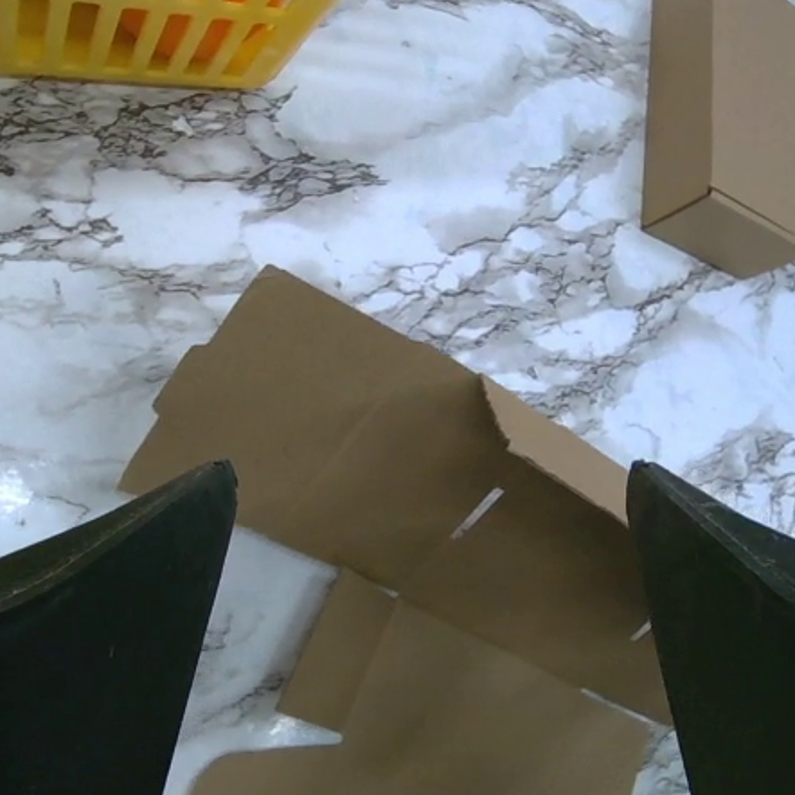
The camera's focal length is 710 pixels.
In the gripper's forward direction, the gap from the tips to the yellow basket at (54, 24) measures 15.7 cm.
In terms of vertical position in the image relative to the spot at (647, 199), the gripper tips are further down.
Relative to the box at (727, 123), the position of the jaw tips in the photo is lower.
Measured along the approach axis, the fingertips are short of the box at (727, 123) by 29.0 cm.
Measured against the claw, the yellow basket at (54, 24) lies left.
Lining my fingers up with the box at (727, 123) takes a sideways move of 15.9 cm right.
